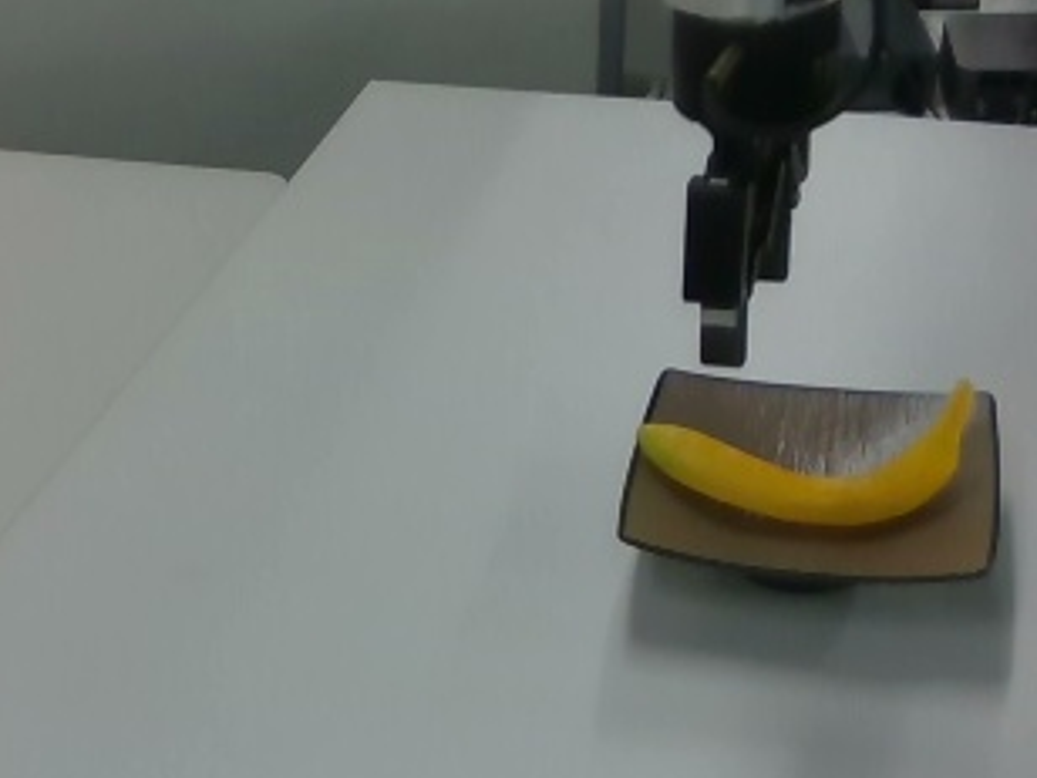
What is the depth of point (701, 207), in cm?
93.8
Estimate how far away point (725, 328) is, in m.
0.984
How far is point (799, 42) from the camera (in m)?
0.918
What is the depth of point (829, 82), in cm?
94.5
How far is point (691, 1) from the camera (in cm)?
91.4
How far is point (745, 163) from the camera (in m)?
0.949
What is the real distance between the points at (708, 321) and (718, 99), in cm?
10.5
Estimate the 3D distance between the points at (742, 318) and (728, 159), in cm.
7.7
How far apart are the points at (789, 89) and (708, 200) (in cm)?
6.1
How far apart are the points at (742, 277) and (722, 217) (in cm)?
3.4
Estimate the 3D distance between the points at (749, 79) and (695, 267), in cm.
8.7
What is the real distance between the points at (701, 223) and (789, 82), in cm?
7.3
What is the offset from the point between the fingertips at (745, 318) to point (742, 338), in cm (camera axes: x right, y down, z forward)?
-1.3, 1.7, -4.8
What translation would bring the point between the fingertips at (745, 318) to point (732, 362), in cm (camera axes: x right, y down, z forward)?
-1.7, 2.8, -4.5
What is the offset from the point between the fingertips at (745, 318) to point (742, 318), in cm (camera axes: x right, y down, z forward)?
-1.5, 0.9, -5.5
